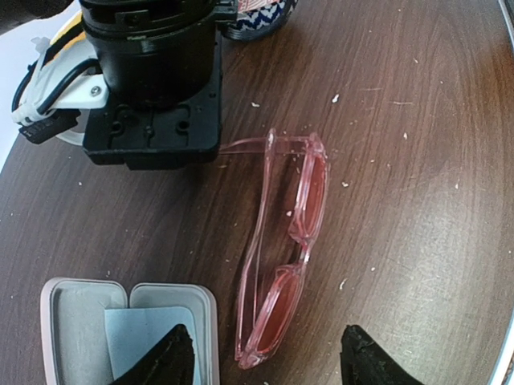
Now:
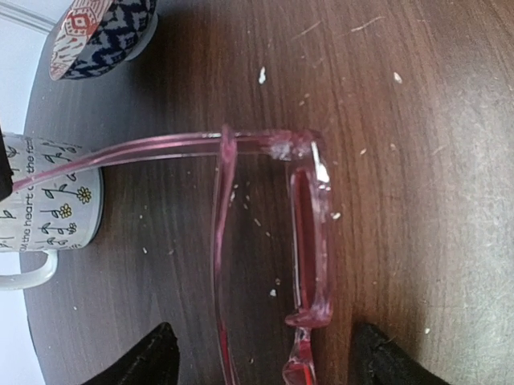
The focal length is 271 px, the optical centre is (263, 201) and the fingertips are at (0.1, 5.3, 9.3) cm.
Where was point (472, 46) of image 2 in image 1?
[451, 140]
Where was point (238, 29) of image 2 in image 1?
[332, 65]
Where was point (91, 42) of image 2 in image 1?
[247, 13]
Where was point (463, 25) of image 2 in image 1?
[452, 128]
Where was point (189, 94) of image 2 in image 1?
[284, 82]
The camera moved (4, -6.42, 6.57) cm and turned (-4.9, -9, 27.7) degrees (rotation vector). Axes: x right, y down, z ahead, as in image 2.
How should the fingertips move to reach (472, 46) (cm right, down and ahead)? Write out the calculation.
Same point in image 1: (451, 140)
Lens distortion: too large to triangulate
Depth ≈ 7.8 cm
Right of the camera ≈ 8.9 cm
Down from the camera ≈ -6.6 cm
From the fingertips = (right, down, depth) − fingertips = (8.9, -6.6, 7.8) − (0.1, 5.3, 9.3) = (8.8, -11.9, -1.5) cm
Is that point where the fingertips would close? no
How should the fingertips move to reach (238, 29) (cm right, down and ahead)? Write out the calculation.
Same point in image 1: (332, 65)
Lens distortion: noticeable, but triangulation still works here
With the camera's turn undone = (332, 65) rotated by (4.9, 9, -27.7) degrees = (298, 1)
Disparity in x = 298 − 238 = 60 px
Pixels from centre = 298 − 263 = 35 px
Depth = (focal length × move right − pixels from centre × move ahead) ÷ disparity = (271 × 4 − 35 × 6.57) ÷ 60 = (1084 − 229.95) ÷ 60 = 854.05 ÷ 60 = 14.2 cm
Right of the camera ≈ -1.5 cm
Down from the camera ≈ -10.5 cm
From the fingertips = (right, down, depth) − fingertips = (-1.5, -10.5, 14.2) − (0.1, 5.3, 9.3) = (-1.6, -15.8, 4.9) cm
Is that point where the fingertips would close? no
